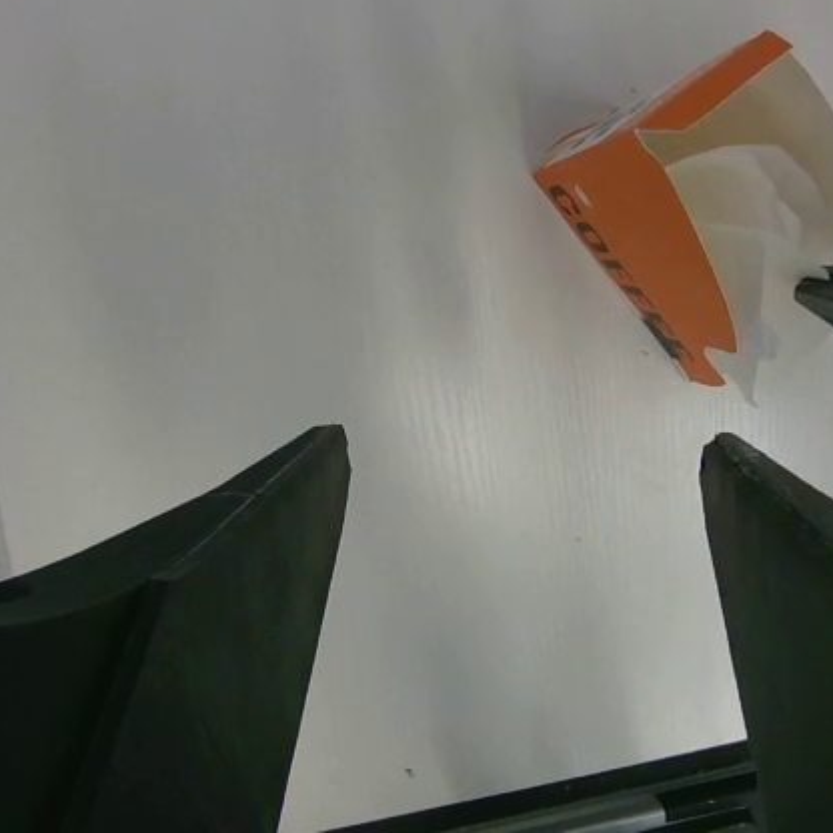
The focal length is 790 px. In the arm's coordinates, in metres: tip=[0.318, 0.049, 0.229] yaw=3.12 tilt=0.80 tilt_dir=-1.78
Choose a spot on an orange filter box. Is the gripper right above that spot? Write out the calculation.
Orange filter box: pixel (605, 177)
Spot straight below the gripper: (437, 355)
Offset right in the image ≈ 0.050 m
Offset up in the image ≈ 0.068 m
Image right, in the arm's axes = (cos(yaw), sin(yaw)) = (cos(3.12), sin(3.12)) = (-1.000, 0.022)
Image up, in the arm's axes = (-sin(yaw), cos(yaw)) = (-0.022, -1.000)
Move = offset right * image right + offset up * image up = 0.050 * (-1.000, 0.022) + 0.068 * (-0.022, -1.000) = (-0.051, -0.067) m
Target = tip + move = (0.318, 0.049) + (-0.051, -0.067) = (0.267, -0.018) m
Length of the move = sqrt((-0.051)^2 + (-0.067)^2) = 0.084 m
Lined up (within 0.02 m)? 0.084 >= 0.02, so no
